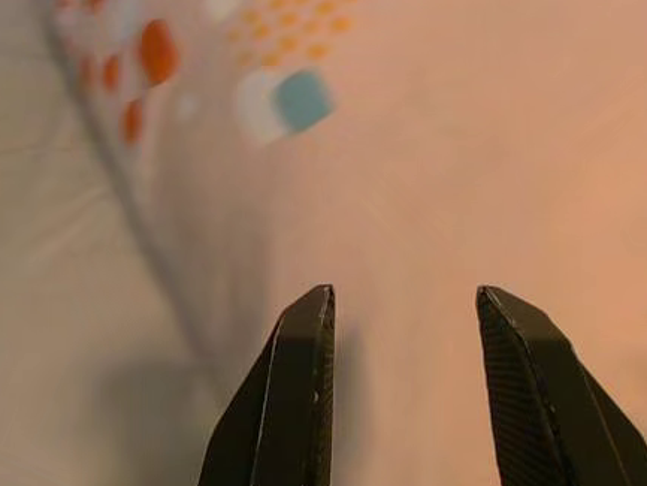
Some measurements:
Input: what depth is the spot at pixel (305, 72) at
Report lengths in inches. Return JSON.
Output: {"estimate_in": 9.1}
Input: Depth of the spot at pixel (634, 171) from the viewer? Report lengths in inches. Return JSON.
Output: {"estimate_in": 7.4}
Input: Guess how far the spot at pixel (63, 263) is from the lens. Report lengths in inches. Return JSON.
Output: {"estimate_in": 15.7}
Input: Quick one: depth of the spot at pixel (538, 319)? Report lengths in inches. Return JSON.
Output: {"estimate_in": 3.7}
